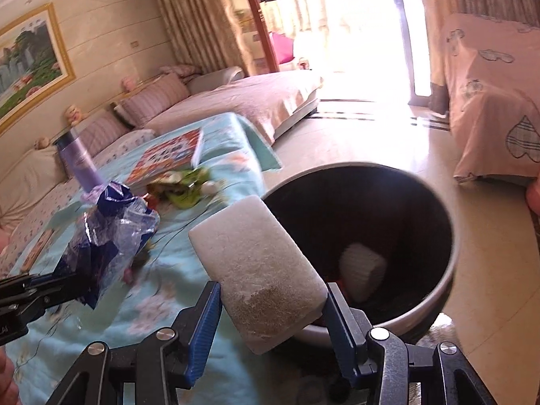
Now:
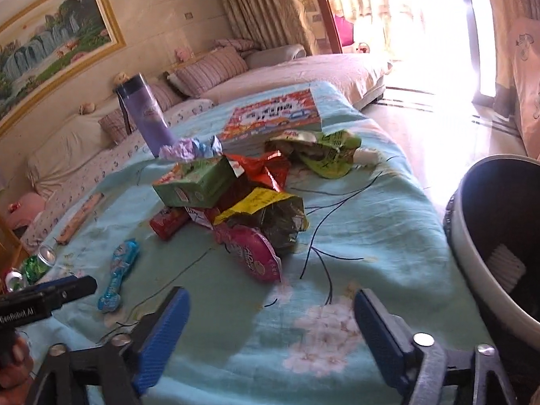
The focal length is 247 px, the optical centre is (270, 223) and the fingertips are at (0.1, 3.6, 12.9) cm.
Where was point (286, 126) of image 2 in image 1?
[168, 167]
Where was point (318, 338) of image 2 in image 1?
[145, 315]
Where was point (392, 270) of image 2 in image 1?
[189, 271]
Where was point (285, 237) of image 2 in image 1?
[134, 256]
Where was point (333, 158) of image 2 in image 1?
[189, 192]
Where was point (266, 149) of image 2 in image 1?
[147, 190]
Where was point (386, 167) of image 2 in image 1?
[219, 195]
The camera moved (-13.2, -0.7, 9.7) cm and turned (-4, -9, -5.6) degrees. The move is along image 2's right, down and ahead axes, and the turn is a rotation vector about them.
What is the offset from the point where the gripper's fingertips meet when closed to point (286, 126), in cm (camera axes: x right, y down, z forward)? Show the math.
Same point in image 1: (168, 167)
Lens distortion: too large to triangulate
Estimated depth ≈ 33.2 cm
Right of the camera ≈ 2.3 cm
Down from the camera ≈ -13.8 cm
From the fingertips = (right, down, depth) - fingertips = (2.3, -13.8, 33.2) - (0.1, 3.6, 12.9) = (2.2, -17.4, 20.3) cm
Would closing now pinch that exact spot? no
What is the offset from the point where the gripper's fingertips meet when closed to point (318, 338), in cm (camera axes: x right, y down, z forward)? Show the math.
Same point in image 1: (145, 315)
Lens distortion: too large to triangulate
Estimated depth ≈ 14.4 cm
Right of the camera ≈ 3.1 cm
Down from the camera ≈ 7.4 cm
From the fingertips = (right, down, depth) - fingertips = (3.1, 7.4, 14.4) - (0.1, 3.6, 12.9) = (3.0, 3.8, 1.5) cm
Would closing now pinch that exact spot? no
